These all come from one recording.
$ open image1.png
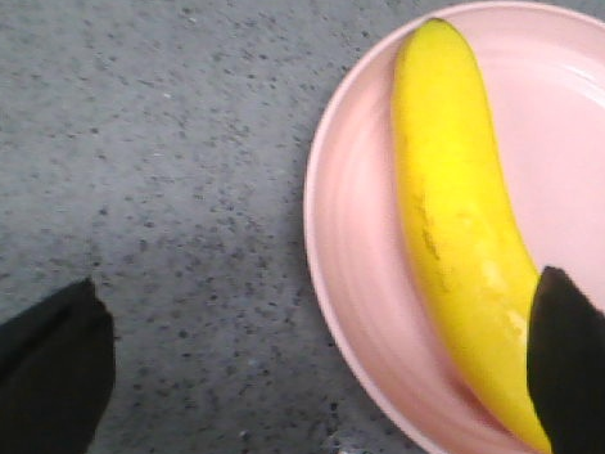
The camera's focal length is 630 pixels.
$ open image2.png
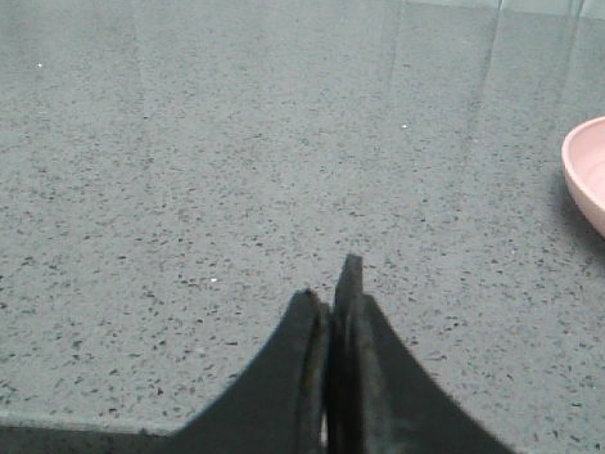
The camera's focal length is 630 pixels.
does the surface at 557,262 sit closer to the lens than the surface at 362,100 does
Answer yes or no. yes
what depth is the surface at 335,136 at That's 37.1 cm.
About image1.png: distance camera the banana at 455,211 It's roughly 21.5 cm from the lens.
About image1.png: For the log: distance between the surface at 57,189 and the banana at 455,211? About 14.4 cm.
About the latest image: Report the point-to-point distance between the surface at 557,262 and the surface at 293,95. Somewhere around 22.3 cm.
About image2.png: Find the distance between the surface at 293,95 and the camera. Estimated at 42.6 cm.
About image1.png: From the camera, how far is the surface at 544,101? It's 27.5 cm away.
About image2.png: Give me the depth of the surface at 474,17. Estimated at 67.4 cm.
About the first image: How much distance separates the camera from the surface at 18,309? Maybe 22.5 cm.
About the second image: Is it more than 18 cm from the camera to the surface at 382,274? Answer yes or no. yes
